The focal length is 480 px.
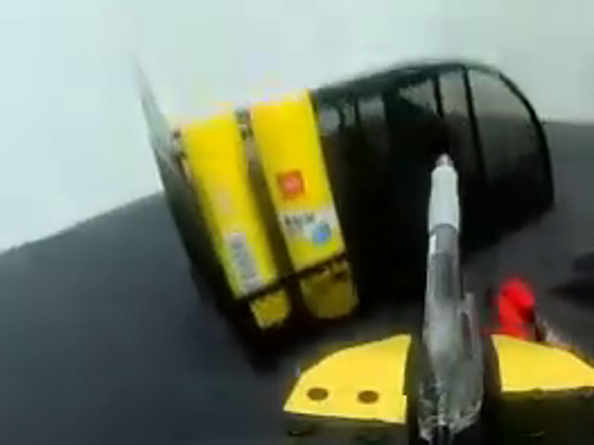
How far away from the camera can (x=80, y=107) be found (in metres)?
0.51

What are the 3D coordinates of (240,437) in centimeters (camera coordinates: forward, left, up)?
(18.8, 2.9, -9.0)

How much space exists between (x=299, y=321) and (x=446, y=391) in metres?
0.14

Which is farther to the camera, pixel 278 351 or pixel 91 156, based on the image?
pixel 91 156

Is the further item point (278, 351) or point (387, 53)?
point (387, 53)

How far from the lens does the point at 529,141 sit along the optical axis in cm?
41.3

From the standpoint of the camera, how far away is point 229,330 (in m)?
0.27

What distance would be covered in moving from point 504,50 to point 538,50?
0.09 meters

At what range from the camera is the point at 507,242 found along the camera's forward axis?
0.27 meters

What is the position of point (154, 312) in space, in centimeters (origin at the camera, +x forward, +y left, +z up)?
(30.6, 9.6, -6.2)

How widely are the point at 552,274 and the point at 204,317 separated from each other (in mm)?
200

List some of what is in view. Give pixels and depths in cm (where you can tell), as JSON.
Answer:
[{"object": "clear pen", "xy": [443, 260]}, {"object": "black mesh holder", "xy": [439, 136]}, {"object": "red pen", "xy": [513, 310], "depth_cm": 19.7}]

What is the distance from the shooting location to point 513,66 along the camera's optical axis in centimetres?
73.5

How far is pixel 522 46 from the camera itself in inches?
28.80

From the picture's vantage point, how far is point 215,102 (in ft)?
1.90

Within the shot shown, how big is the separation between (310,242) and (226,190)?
0.05m

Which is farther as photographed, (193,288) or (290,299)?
(193,288)

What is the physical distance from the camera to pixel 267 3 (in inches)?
22.22
